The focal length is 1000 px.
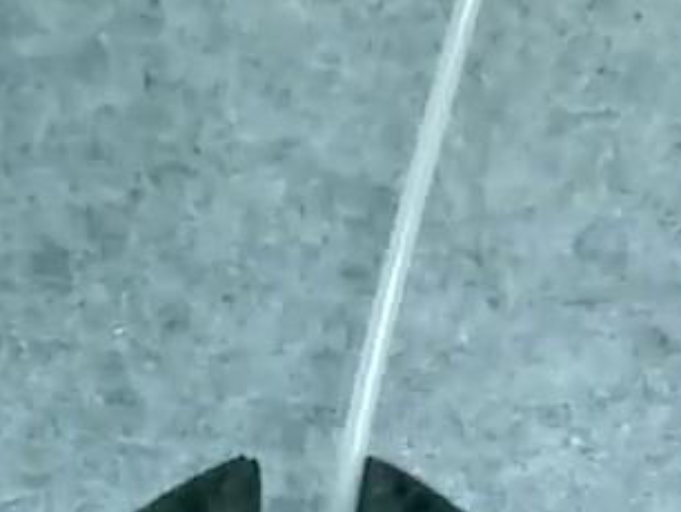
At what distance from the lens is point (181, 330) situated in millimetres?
138

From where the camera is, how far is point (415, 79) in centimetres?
13.9

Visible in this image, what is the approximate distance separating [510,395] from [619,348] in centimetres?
1.7

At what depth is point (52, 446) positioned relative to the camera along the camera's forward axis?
13.6 cm

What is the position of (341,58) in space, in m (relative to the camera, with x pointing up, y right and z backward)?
(0.027, 0.000, -0.139)

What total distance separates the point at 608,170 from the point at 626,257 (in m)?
0.012

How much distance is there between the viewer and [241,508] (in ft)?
0.379

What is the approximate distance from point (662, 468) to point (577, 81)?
0.184 feet

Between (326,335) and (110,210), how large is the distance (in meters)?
0.034

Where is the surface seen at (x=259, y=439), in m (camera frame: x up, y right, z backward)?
(-0.025, -0.011, -0.138)

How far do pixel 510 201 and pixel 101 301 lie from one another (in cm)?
5.8

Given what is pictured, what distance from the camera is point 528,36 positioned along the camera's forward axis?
14.1 centimetres

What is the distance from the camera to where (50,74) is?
0.449 ft

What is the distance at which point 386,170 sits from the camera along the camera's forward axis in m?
0.139

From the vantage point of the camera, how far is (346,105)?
0.139m

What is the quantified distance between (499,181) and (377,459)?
4.2 cm

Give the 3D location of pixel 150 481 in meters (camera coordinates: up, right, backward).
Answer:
(-0.031, -0.026, -0.137)

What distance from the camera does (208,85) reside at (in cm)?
13.8
